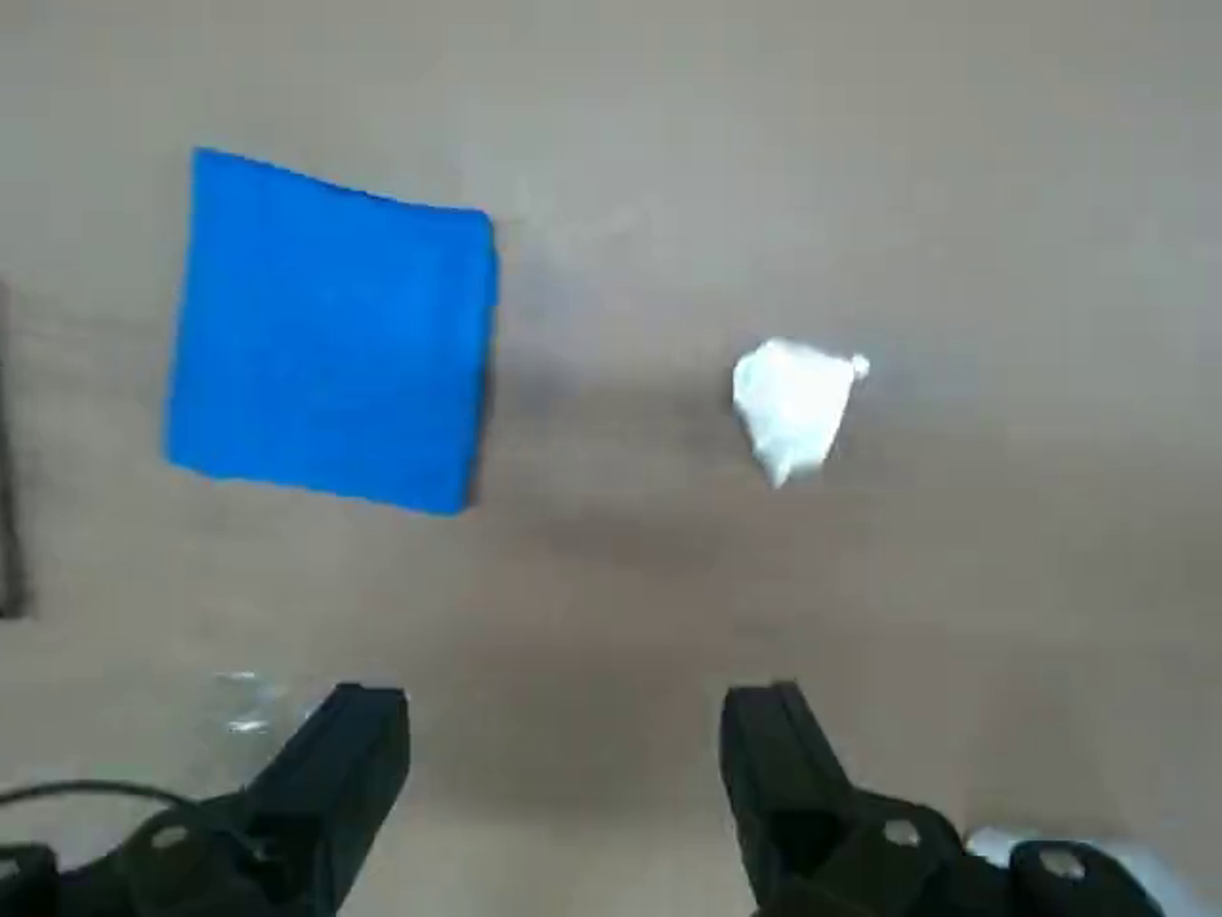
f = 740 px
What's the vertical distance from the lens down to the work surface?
47.8 cm

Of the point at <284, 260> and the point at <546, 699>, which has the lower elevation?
the point at <546, 699>

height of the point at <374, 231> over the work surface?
3.0 cm

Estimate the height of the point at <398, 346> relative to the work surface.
3.4 cm

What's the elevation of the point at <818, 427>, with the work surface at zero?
3.4 cm

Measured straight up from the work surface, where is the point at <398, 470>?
3.6 cm

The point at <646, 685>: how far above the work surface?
0.0 cm

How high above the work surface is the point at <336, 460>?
3.5 cm

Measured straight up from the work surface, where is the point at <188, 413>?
3.6 cm

